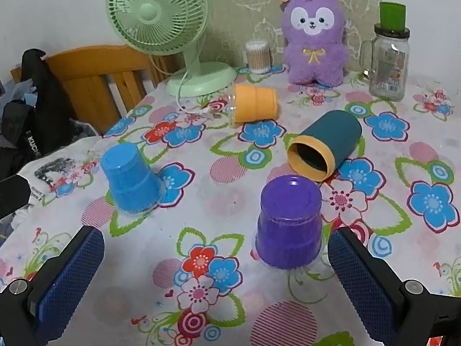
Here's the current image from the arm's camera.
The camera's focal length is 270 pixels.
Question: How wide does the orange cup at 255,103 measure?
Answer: 7.3cm

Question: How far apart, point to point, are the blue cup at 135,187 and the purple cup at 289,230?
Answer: 19.7cm

